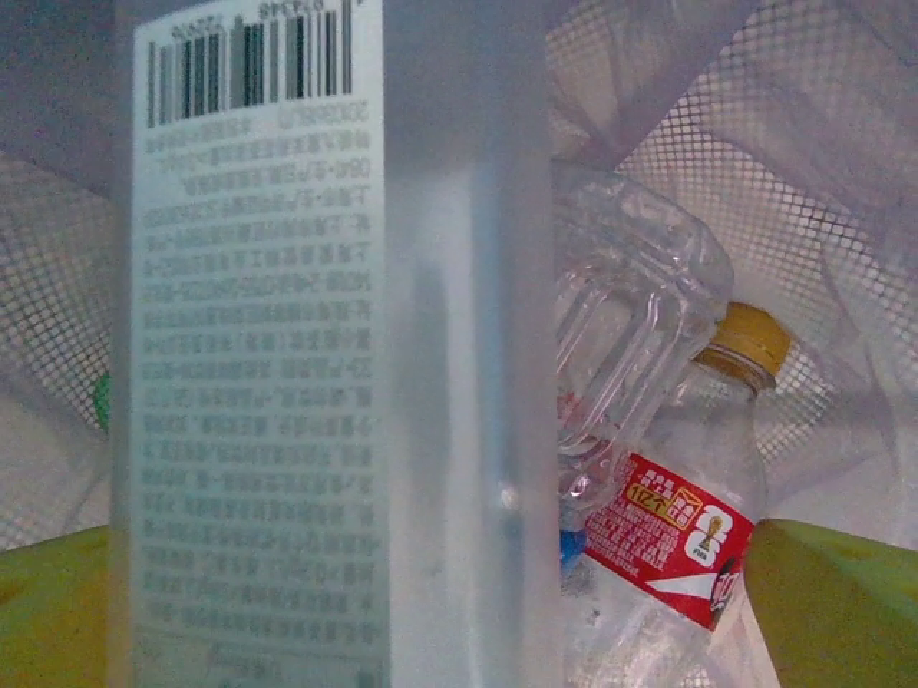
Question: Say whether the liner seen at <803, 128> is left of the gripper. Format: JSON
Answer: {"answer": false}

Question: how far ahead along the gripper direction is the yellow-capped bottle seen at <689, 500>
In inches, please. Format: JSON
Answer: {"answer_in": 1.8}

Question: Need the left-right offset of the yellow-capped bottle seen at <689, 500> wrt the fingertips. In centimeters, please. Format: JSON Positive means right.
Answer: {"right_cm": 5.9}

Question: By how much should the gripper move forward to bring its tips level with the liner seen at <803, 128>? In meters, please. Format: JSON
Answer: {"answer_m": 0.069}

